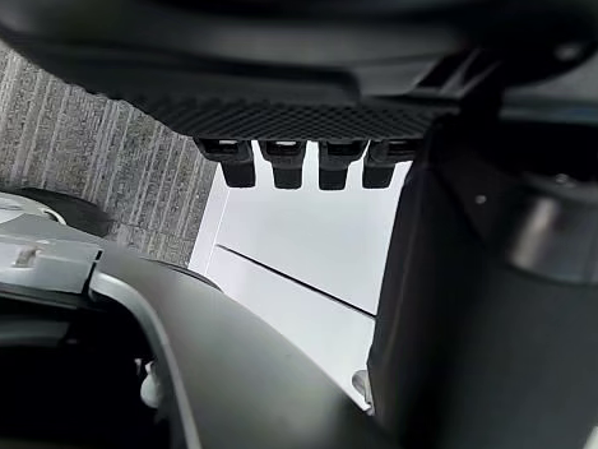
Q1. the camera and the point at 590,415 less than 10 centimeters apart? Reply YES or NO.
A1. YES

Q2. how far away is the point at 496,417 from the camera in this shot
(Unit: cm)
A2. 4.8 centimeters

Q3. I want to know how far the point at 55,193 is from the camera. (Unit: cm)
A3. 54.8 centimeters

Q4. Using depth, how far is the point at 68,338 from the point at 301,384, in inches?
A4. 2.2 inches

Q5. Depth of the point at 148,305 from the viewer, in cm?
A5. 7.5 centimeters

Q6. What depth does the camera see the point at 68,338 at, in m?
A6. 0.083 meters

